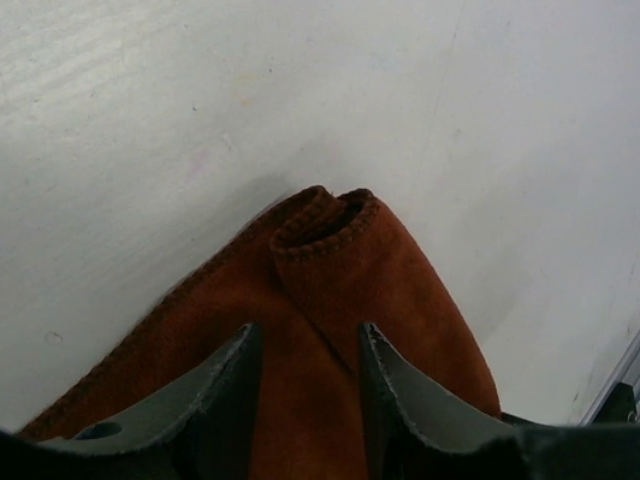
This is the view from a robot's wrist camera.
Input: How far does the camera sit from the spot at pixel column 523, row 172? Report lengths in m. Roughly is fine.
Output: About 0.29 m.
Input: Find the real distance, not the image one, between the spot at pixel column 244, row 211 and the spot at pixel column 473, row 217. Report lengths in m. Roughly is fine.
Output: The distance is about 0.15 m.
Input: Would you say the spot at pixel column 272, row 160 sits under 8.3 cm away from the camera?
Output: no
